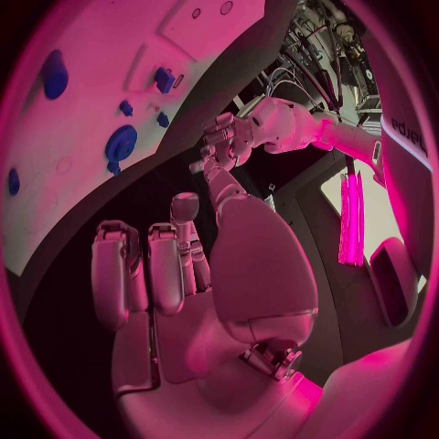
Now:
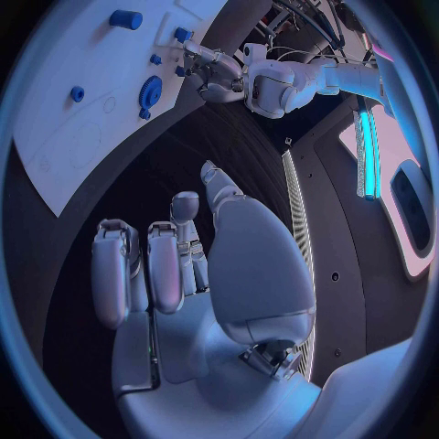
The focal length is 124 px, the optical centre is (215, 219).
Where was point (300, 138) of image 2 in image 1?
[283, 185]
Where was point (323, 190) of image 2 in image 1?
[302, 239]
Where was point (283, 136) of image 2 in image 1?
[267, 182]
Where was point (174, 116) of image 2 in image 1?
[156, 159]
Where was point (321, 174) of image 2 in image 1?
[301, 222]
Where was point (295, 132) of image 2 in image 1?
[280, 180]
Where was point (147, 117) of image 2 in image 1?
[117, 171]
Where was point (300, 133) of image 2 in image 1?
[284, 181]
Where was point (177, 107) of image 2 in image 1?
[160, 151]
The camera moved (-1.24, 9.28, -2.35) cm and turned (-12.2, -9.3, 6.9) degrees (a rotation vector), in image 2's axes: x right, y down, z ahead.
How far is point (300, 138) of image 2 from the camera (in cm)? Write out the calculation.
Match in image 1: (283, 185)
Lens distortion: too large to triangulate
Depth by eye ≈ 253.5 cm
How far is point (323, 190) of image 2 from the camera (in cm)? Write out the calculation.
Match in image 1: (302, 239)
Lens distortion: too large to triangulate
Depth by eye ≈ 148.1 cm
